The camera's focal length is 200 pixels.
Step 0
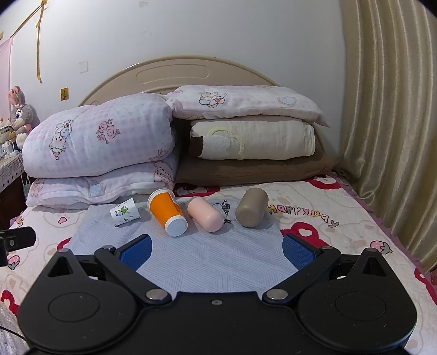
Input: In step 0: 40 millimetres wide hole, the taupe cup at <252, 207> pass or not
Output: No.
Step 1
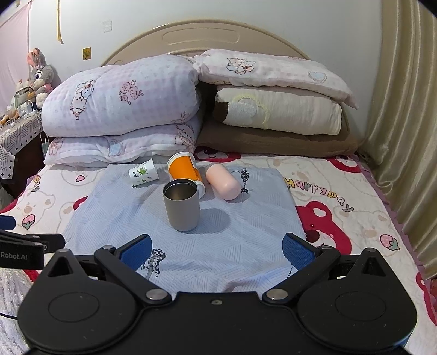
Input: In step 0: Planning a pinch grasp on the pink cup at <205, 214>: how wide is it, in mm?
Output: 59 millimetres.
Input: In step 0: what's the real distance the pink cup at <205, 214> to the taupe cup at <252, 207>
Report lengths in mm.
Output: 122 millimetres.
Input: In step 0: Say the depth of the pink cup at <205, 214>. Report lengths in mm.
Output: 520 millimetres.
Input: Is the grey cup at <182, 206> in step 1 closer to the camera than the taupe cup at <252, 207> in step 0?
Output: Yes.
